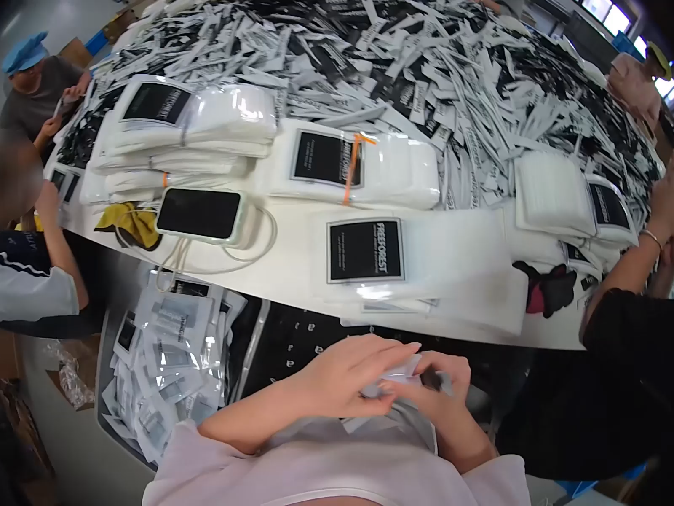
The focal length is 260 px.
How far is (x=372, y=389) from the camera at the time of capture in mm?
226

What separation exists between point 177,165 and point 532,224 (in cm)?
52.9

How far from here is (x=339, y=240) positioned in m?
0.357

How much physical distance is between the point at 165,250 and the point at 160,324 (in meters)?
0.196

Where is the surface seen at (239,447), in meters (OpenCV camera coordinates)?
(-0.116, 0.239, 0.235)

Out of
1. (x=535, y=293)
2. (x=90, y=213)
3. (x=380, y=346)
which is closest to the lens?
(x=380, y=346)

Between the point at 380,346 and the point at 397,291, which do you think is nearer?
the point at 380,346

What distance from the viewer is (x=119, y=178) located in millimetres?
321

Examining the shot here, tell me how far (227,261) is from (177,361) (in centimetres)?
27.9

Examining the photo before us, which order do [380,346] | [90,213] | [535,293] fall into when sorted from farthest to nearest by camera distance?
1. [90,213]
2. [535,293]
3. [380,346]

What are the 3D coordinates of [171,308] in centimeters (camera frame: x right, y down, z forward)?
(-35.3, 11.9, 46.4)

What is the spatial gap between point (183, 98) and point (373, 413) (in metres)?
0.477

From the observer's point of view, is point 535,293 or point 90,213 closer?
point 535,293

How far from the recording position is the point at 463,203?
1.225 feet

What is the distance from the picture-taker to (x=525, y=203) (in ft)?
0.979

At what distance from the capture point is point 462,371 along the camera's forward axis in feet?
0.684

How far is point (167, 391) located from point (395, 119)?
0.701m

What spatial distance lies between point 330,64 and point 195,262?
1.344 feet

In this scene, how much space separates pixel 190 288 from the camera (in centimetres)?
49.0

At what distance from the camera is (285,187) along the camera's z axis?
1.127 feet

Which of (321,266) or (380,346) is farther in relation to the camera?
(321,266)

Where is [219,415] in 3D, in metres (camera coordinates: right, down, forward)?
(-0.143, 0.203, 0.252)

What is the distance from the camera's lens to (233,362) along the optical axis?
0.430 metres
